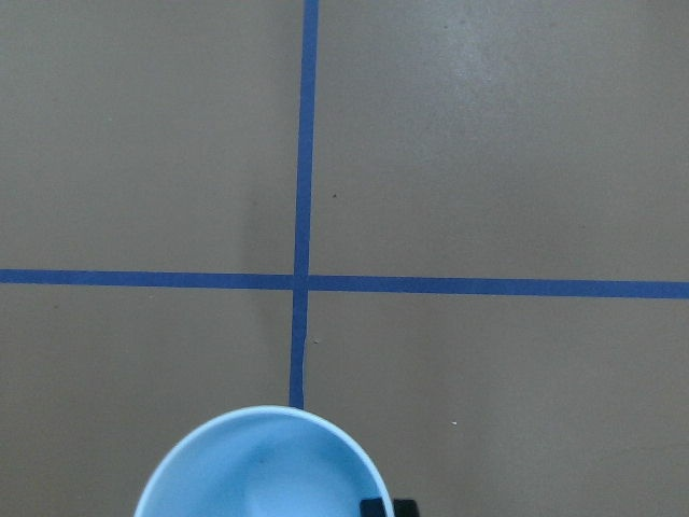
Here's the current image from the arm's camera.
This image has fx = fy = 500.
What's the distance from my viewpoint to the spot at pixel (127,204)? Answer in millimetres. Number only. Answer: 347
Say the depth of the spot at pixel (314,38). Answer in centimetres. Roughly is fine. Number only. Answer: 33
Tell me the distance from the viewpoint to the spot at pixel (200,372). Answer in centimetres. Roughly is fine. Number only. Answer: 33
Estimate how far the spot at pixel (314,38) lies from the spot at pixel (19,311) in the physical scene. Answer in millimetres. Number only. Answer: 283
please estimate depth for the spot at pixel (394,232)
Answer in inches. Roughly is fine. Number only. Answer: 13
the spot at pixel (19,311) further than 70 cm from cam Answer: Nope
